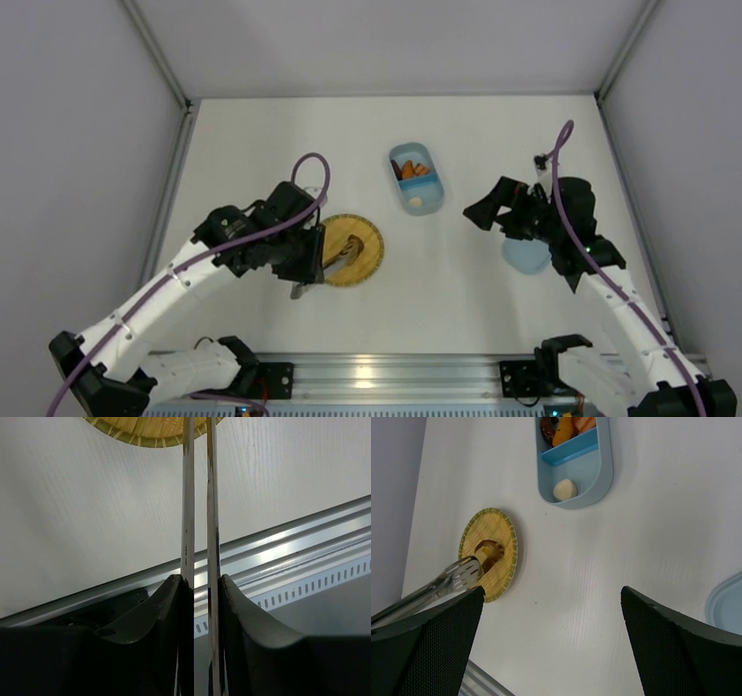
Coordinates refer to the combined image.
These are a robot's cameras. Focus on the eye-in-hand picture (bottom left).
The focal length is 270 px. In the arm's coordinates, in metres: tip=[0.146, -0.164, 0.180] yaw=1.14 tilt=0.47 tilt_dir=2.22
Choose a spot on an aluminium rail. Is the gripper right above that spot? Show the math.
Aluminium rail: at (305, 534)
Spot straight below the gripper: (164, 497)
Error right in the image ≈ 0.186 m
Error up in the image ≈ -0.067 m
Image right, in the arm's axes = (cos(yaw), sin(yaw)) = (cos(1.14), sin(1.14)) = (0.418, 0.909)
Image up, in the arm's axes = (-sin(yaw), cos(yaw)) = (-0.909, 0.418)
Move = error right × image right + error up × image up = 0.186 × (0.418, 0.909) + (-0.067) × (-0.909, 0.418) = (0.139, 0.141) m
New position = tip + move = (0.146, -0.164) + (0.139, 0.141) = (0.285, -0.023) m
Distance to move = √(0.139² + 0.141²) = 0.198 m
Lined up (within 0.02 m)? 0.198 ≥ 0.02, so no
